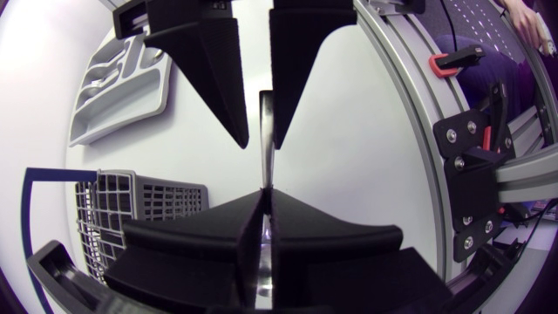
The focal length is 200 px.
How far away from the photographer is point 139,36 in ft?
1.033

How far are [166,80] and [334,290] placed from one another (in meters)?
0.318

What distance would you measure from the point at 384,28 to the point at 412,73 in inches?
2.81

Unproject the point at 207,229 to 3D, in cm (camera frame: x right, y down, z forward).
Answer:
(-1.6, 2.2, 4.4)

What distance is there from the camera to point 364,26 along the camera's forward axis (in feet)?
0.748

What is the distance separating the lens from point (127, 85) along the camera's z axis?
11.30 inches

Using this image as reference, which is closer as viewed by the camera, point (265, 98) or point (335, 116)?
point (265, 98)

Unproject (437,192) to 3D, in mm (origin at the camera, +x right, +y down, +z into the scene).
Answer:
(185, 56, 156)

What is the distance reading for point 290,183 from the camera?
0.705ft

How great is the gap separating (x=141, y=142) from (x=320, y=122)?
285 mm

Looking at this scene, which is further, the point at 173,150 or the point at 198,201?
the point at 173,150

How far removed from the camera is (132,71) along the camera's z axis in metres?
0.311

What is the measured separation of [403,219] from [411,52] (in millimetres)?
195

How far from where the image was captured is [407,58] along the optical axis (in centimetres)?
17.4

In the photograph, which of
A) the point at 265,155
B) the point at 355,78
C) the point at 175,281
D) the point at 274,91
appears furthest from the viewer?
the point at 355,78

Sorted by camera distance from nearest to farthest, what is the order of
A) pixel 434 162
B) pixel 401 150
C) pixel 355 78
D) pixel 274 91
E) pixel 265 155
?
pixel 274 91 < pixel 265 155 < pixel 434 162 < pixel 401 150 < pixel 355 78

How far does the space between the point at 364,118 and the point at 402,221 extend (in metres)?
0.130

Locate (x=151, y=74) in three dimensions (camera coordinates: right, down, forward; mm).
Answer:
(-205, -116, 280)

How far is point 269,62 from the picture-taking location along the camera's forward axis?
0.258 metres

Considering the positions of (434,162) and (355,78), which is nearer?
(434,162)

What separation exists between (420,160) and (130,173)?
0.293 meters

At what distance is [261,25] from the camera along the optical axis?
28.0cm

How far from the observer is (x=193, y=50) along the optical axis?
0.235 feet
